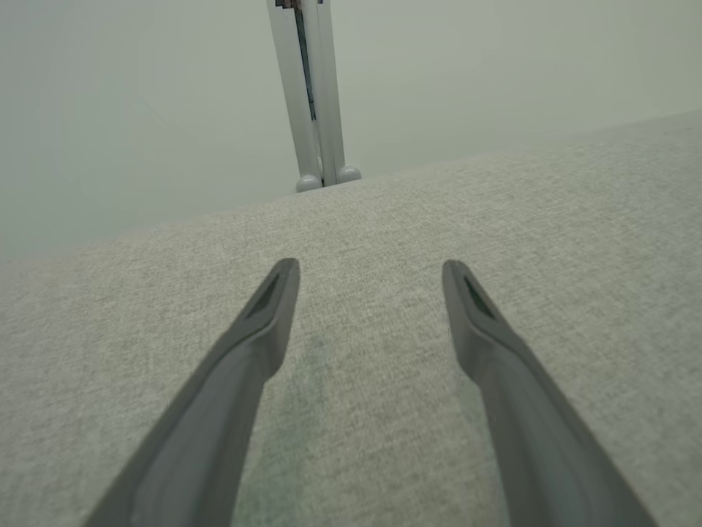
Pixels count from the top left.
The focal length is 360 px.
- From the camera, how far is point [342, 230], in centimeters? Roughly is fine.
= 18
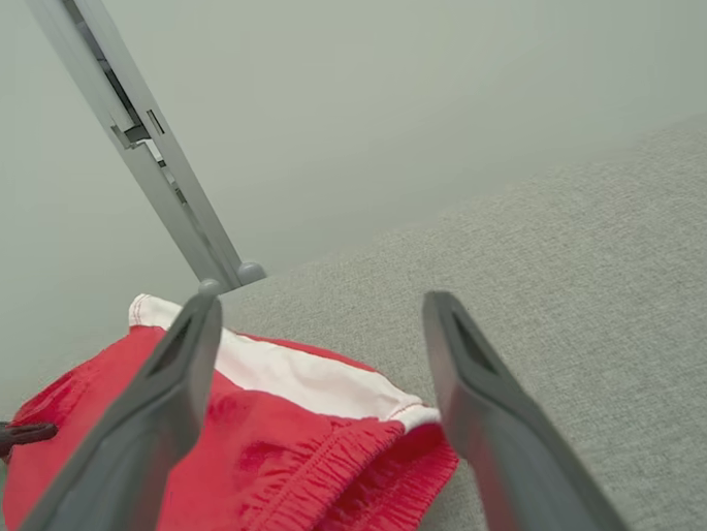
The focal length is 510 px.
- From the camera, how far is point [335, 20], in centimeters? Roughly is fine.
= 64
